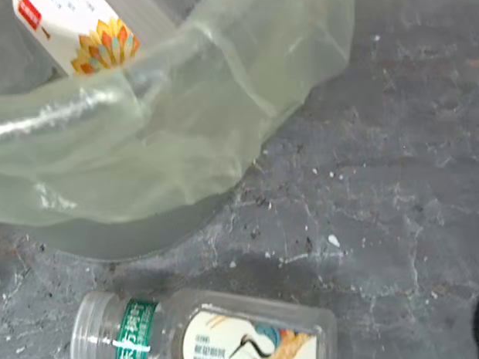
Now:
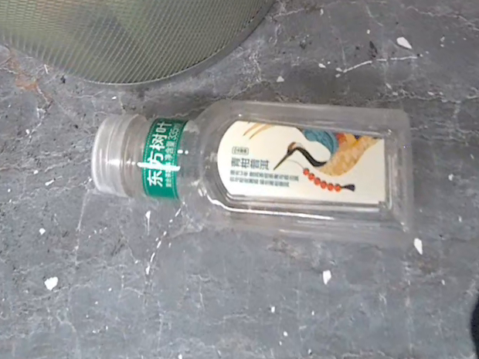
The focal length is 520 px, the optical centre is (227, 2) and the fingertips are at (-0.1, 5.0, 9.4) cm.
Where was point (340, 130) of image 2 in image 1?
[283, 325]
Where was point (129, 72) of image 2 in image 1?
[108, 252]
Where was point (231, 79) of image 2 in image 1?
[191, 260]
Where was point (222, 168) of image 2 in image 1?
[187, 354]
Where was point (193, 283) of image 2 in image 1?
out of view
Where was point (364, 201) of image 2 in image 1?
out of view
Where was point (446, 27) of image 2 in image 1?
[367, 230]
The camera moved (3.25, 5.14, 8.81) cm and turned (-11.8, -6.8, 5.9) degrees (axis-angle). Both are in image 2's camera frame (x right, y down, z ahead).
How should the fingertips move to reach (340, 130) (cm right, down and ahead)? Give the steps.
Same point in image 1: (283, 325)
Lens distortion: small, but non-square pixels can throw off triangulation
Depth by eye ≈ 24.3 cm
Right of the camera ≈ 5.3 cm
Down from the camera ≈ 5.6 cm
Offset = (right, down, depth) - fingertips = (5.3, 5.6, 24.3) - (-0.1, 5.0, 9.4) = (5.4, 0.6, 14.9) cm
Would the fingertips close on that exact spot? no
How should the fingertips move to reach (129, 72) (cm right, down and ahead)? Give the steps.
Same point in image 1: (108, 252)
Lens distortion: small
Without the rotation = (108, 252) rotated by (11.8, 6.8, -5.9) degrees = (196, 134)
Parallax in x = 196 - 129 = 67 px
Pixels from centre = 196 - 227 = -31 px
Depth = (focal length × move right - pixels from centre × move ahead) / parallax = (520 × 3.25 - (-31) × 8.81) / 67 = (1690 - (-273.11)) / 67 = 1963.11 / 67 = 29.3 cm
Right of the camera ≈ -5.5 cm
Down from the camera ≈ 3.7 cm
Offset = (right, down, depth) - fingertips = (-5.5, 3.7, 29.3) - (-0.1, 5.0, 9.4) = (-5.4, -1.3, 19.9) cm
Would the fingertips close on that exact spot? no
